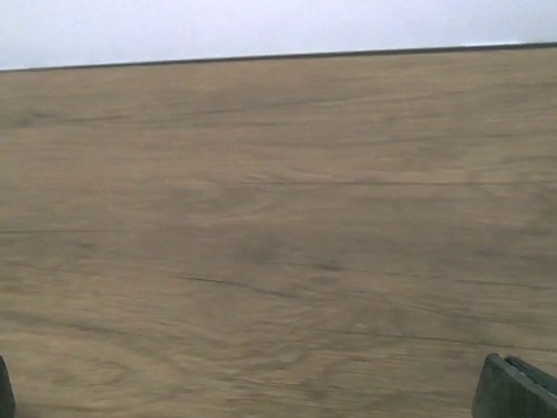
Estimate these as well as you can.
For the surface at (14, 44) and the surface at (540, 142), how much farther from the camera is the first?
16.6 centimetres
The surface at (190, 158) and the surface at (155, 360): which one is nearer to the camera?
the surface at (155, 360)
How far is the surface at (249, 405) from me, looking through this camera?
26.5 centimetres
